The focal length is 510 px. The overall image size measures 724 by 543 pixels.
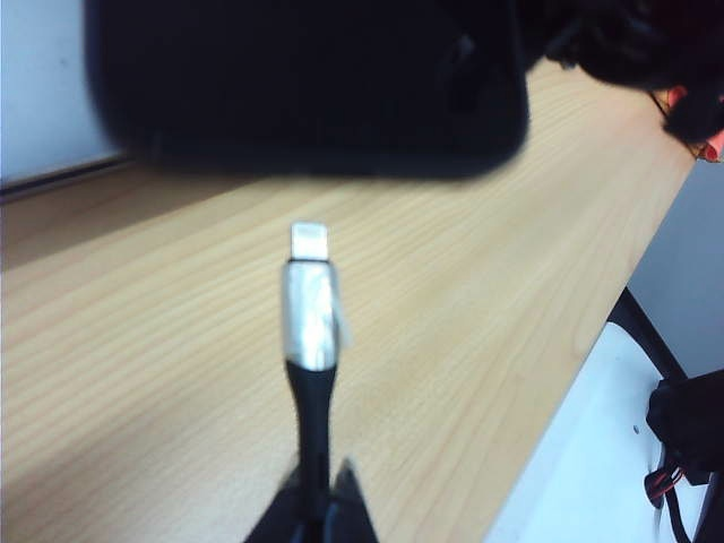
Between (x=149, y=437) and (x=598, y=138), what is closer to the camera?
(x=149, y=437)

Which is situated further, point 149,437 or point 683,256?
point 683,256

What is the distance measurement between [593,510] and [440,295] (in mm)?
137

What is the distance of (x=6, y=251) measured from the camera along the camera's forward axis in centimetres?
15.2

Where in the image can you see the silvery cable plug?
(311, 296)

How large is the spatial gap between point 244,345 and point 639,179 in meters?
0.49

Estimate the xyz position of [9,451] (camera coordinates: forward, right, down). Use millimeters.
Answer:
(133, -94, 47)

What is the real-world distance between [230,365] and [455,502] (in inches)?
4.39

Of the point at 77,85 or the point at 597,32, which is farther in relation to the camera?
the point at 77,85

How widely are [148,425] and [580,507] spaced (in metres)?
0.22

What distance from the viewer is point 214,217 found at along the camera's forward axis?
201 mm

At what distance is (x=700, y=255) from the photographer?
168.6 centimetres

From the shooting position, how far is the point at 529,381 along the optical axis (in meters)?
0.28

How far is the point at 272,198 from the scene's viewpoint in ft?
0.73

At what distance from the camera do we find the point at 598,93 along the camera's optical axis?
56.7cm

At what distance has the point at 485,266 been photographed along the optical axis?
0.30 meters

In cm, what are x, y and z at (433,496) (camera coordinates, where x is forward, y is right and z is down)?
(21.0, 2.5, 9.1)

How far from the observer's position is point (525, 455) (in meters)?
0.25
